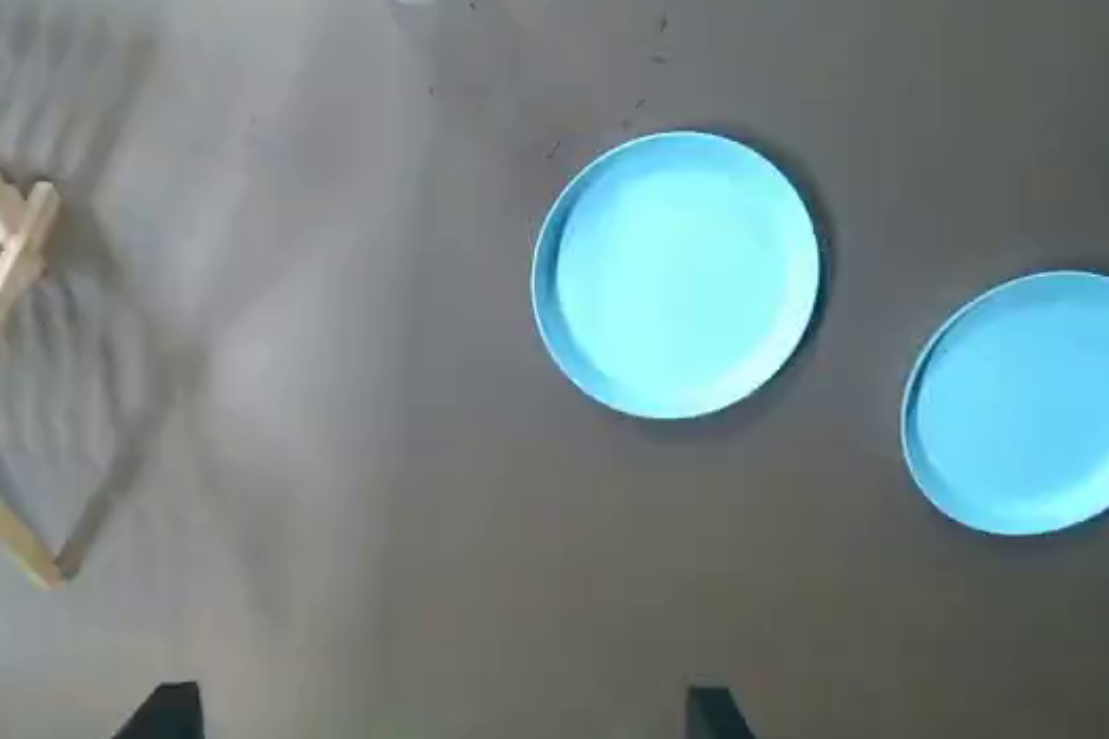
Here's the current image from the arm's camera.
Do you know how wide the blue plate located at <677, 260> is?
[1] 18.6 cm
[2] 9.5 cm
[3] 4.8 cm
1
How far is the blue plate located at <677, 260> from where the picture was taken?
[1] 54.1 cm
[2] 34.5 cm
1
